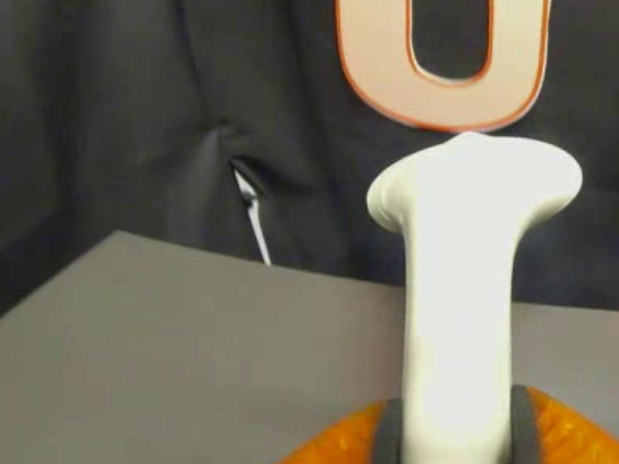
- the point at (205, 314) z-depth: 381 mm.
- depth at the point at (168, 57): 818 mm.
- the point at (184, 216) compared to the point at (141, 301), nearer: The point at (141, 301).
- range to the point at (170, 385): 315 mm.
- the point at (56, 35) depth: 640 mm.
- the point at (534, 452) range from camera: 102 mm.
